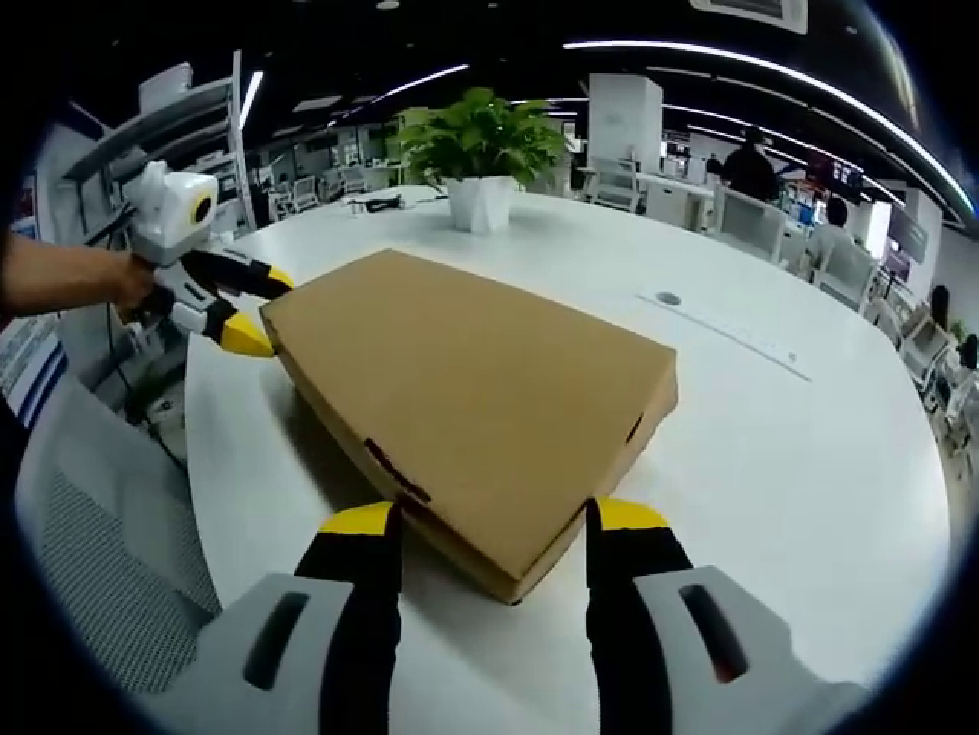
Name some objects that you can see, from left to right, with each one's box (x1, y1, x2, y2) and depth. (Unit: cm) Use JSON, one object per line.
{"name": "white office chair", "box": [268, 191, 295, 222], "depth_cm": 432.4}
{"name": "white office chair", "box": [292, 176, 320, 213], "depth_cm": 427.5}
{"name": "white office chair", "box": [341, 167, 367, 194], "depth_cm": 475.9}
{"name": "green potted plant", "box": [401, 87, 564, 234], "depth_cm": 53.1}
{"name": "white pillar", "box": [589, 75, 662, 173], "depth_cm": 382.6}
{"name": "white office chair", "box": [592, 158, 639, 214], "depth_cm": 275.9}
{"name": "white office chair", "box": [644, 181, 696, 228], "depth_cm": 243.9}

